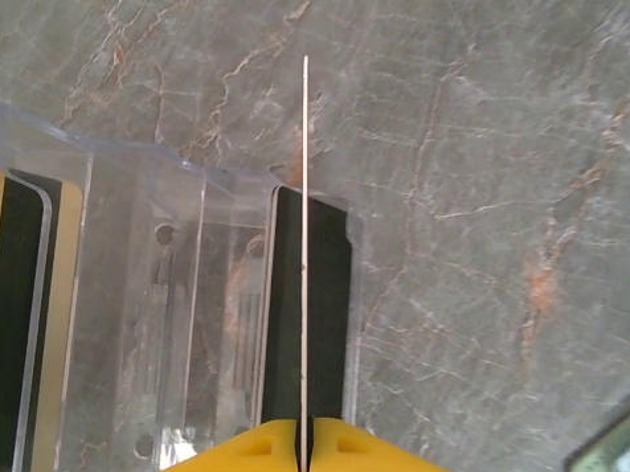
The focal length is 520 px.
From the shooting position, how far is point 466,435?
0.604 ft

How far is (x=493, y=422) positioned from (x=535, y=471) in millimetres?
22

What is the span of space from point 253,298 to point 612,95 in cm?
15.4

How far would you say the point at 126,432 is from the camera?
0.190 meters

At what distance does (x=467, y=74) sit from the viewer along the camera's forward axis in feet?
0.667

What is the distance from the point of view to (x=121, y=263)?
19.9 cm

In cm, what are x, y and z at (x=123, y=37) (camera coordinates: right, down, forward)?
(-7.9, -8.2, 21.3)

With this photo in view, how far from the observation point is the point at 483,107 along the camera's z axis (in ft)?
0.659

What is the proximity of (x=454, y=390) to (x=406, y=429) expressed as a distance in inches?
0.87

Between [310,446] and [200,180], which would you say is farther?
[200,180]

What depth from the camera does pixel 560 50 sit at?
0.203 meters

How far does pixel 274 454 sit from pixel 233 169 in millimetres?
141

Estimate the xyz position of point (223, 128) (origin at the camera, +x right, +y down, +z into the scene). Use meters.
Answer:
(-0.036, -0.042, 0.205)

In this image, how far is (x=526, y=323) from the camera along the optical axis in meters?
0.189

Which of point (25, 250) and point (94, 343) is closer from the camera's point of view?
point (25, 250)

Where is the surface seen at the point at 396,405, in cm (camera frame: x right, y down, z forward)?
(2.9, 6.1, 18.7)

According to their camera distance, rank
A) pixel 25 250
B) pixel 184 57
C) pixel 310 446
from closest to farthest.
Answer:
pixel 310 446 < pixel 25 250 < pixel 184 57

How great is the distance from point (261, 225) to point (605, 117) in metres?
0.135

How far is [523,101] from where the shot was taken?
0.201m

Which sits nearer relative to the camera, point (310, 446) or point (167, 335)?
point (310, 446)

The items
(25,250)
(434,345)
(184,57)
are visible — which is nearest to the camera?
(25,250)

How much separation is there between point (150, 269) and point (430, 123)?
0.397 feet

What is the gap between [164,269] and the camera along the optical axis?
19.8cm
